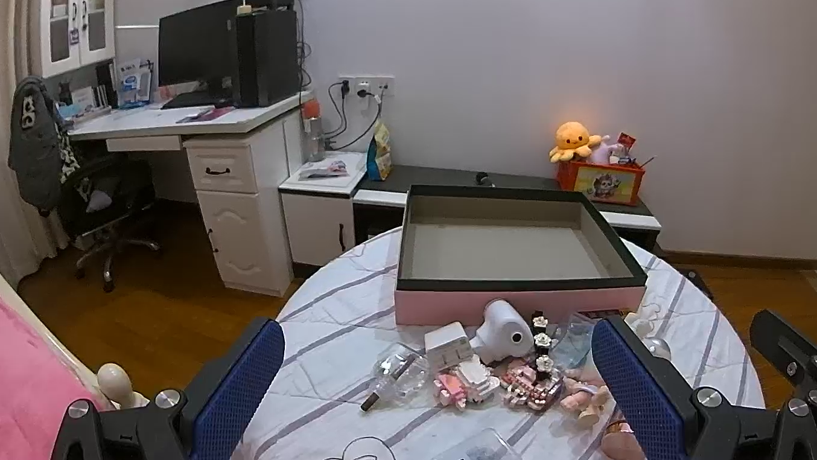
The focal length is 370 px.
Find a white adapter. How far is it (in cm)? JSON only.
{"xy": [447, 346], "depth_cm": 31.2}
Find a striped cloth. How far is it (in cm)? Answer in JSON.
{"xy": [347, 334], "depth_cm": 36.2}
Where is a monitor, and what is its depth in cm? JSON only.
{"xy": [200, 53], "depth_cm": 133.6}
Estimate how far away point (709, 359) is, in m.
0.315
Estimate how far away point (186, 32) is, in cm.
129.3
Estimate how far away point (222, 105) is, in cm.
130.2
